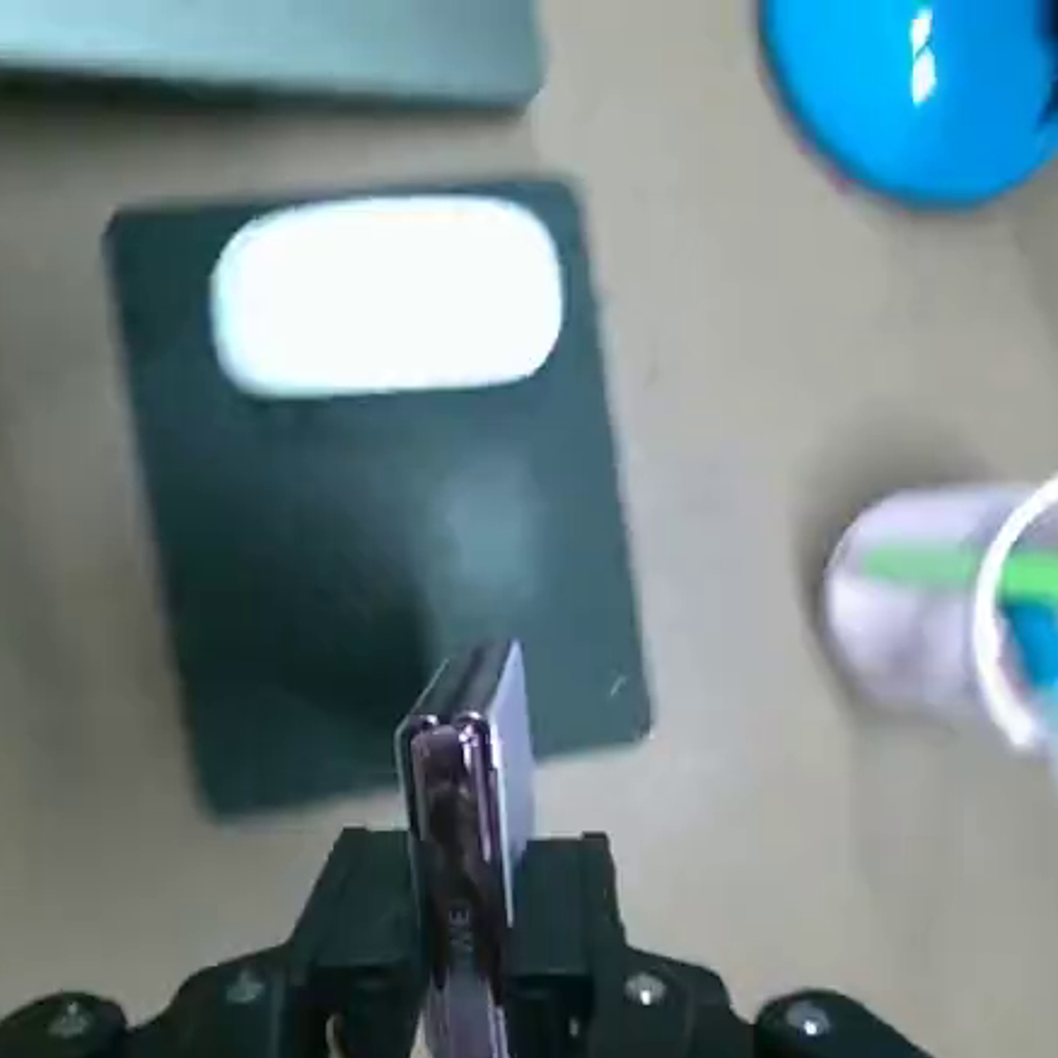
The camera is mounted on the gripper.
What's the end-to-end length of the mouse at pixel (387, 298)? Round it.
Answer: That's around 5 inches.
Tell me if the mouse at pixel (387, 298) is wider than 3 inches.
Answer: no
